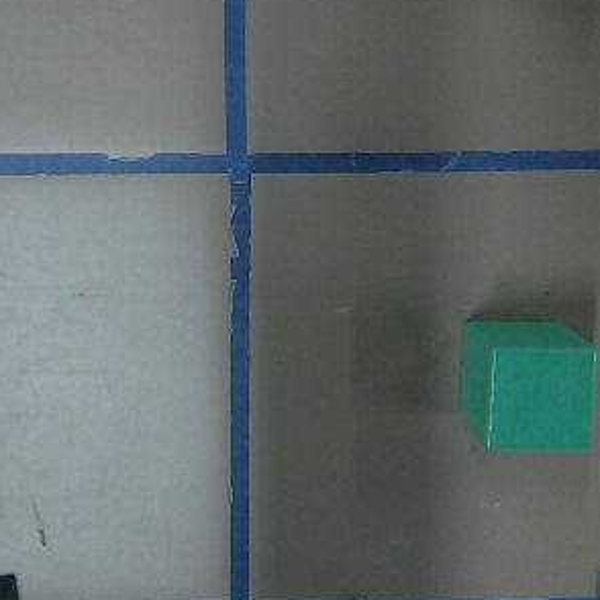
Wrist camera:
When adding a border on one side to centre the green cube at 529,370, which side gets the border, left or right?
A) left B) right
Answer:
B
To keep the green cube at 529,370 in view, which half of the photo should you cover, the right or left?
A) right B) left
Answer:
B
